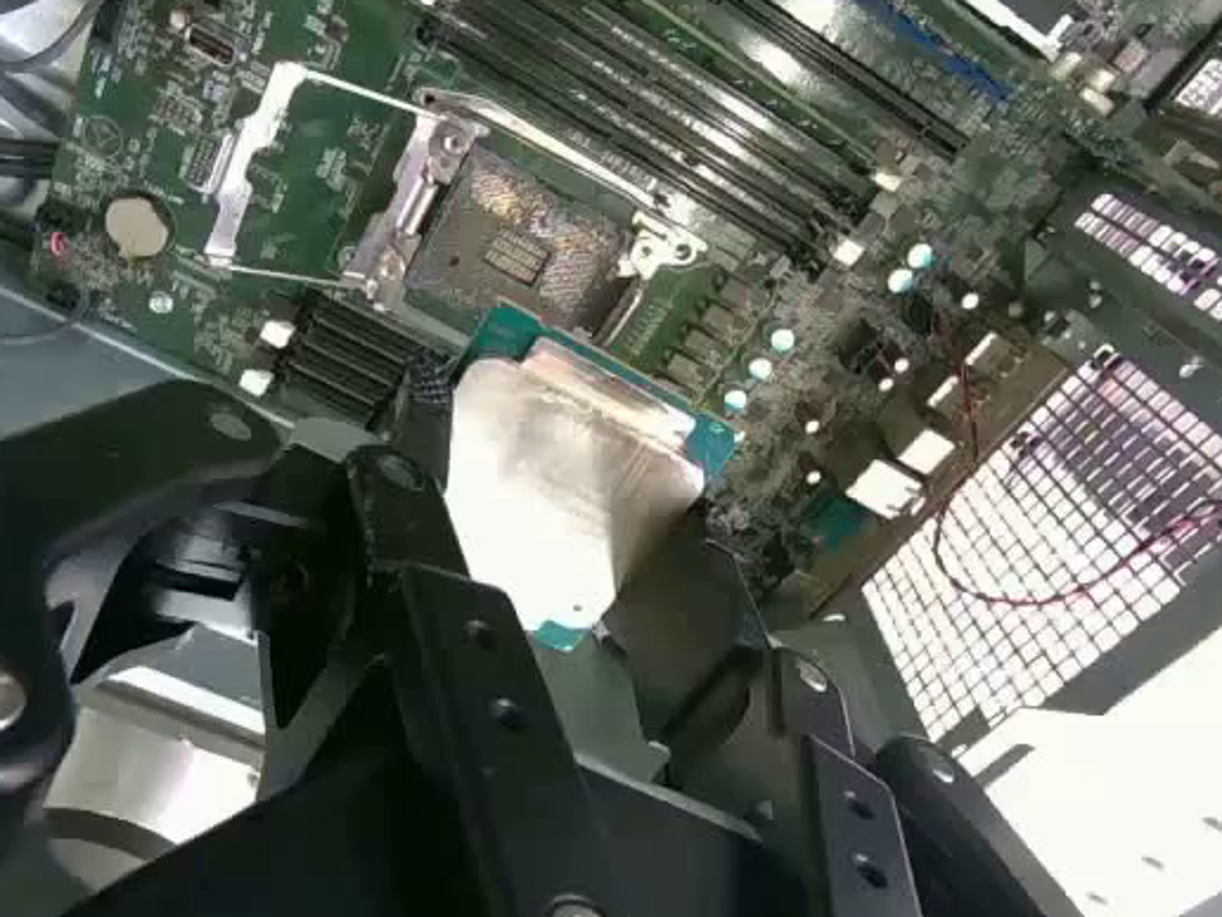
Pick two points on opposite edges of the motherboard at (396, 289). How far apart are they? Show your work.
True span ≈ 32.9 cm
Edges: (46, 289), (1026, 289)
Span in pixels = 1026 - 46 = 980 px
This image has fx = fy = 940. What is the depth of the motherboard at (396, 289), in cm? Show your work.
Distance = focal length · true span / span in pixels = 940 · 32.9 / 980 = 31.6 cm
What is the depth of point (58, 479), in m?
0.082
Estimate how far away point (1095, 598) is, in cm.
25.1
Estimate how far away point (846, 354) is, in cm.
32.8
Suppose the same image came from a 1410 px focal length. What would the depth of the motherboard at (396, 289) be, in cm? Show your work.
Distance = focal length · true span / span in pixels = 1410 · 32.9 / 980 = 47.3 cm
